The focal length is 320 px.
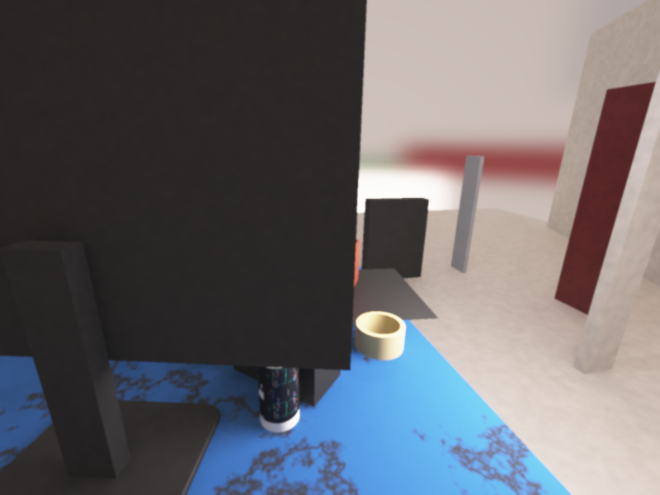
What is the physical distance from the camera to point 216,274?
30.8cm

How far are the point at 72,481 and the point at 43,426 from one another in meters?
0.132

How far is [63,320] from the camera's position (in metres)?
0.300

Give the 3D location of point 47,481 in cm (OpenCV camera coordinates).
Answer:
(-31.4, 26.0, 35.5)

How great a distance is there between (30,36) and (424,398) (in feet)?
1.992

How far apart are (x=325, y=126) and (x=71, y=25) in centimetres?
21.2

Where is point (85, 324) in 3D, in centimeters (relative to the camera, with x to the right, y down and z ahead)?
(-23.6, 7.4, 30.9)

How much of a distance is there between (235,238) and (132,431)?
327 mm

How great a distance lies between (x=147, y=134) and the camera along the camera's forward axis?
0.893 feet

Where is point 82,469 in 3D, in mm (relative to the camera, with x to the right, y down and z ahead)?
(-277, 247, 357)

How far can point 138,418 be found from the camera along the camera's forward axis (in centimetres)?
43.9

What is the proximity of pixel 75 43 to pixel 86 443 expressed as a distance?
1.277ft

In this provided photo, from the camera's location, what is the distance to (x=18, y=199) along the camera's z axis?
0.964 feet

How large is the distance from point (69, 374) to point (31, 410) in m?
0.247

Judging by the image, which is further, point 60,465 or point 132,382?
point 132,382

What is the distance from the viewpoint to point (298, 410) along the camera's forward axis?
449mm

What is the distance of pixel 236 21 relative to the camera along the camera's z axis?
24.5 centimetres

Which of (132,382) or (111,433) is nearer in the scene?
(111,433)

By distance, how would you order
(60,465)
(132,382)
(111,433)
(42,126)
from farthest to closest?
(132,382) → (60,465) → (111,433) → (42,126)

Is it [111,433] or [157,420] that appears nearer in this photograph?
[111,433]

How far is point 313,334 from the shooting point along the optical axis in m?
0.324

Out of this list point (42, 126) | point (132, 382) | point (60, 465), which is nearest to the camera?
point (42, 126)

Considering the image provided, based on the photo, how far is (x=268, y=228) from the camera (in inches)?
11.52
